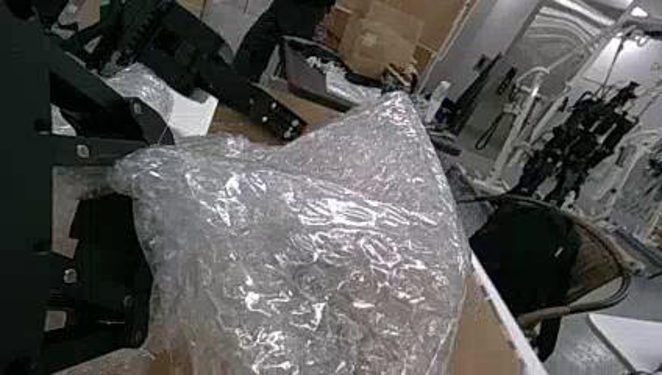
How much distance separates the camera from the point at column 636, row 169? 3.837 meters
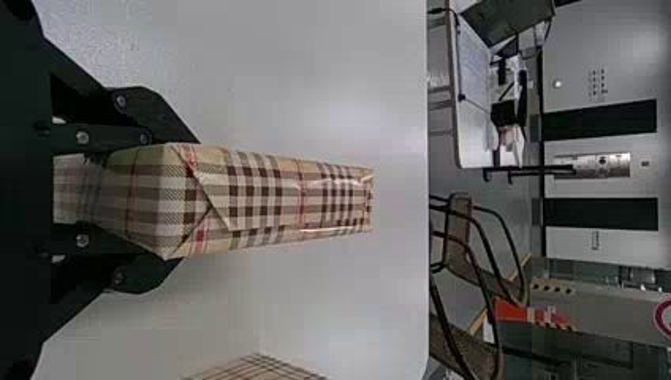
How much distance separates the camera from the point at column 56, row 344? 0.149 meters
